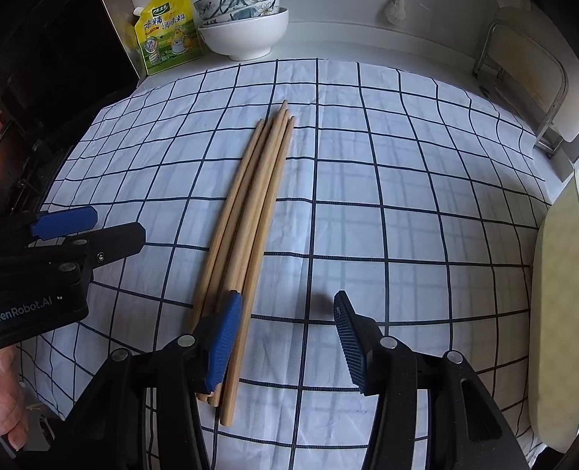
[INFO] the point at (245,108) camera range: 21 cm
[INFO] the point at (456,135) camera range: 18 cm
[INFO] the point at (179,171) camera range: 18 cm
